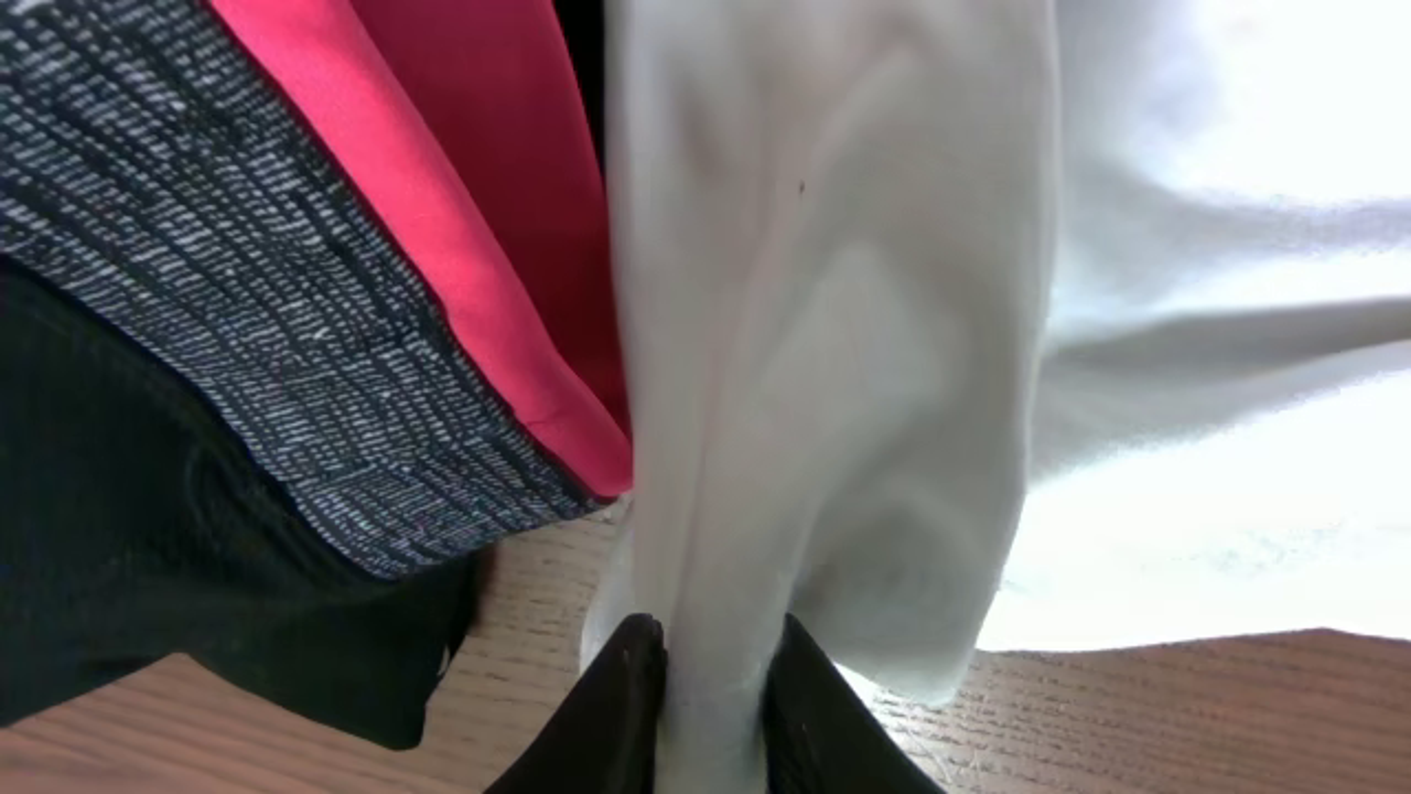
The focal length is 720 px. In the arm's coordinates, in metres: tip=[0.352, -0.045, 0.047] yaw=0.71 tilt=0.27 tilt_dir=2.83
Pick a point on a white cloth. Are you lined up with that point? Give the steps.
White cloth: at (845, 177)
Going straight down, the gripper lands at: (704, 651)
Gap right in the picture ≈ 0.017 m
Gap up in the picture ≈ 0.063 m
Picture right, in the arm's axes = (cos(yaw), sin(yaw)) = (cos(0.71), sin(0.71)) = (0.758, 0.652)
Picture up, in the arm's axes = (-sin(yaw), cos(yaw)) = (-0.652, 0.758)
Move = gap right × picture right + gap up × picture up = 0.017 × (0.758, 0.652) + 0.063 × (-0.652, 0.758) = (-0.028, 0.059) m
Goal = tip + move = (0.352, -0.045) + (-0.028, 0.059) = (0.324, 0.014) m
Distance to move = √((-0.028)² + 0.059²) = 0.065 m
Lined up (within 0.02 m)? 0.065 ≥ 0.02, so no
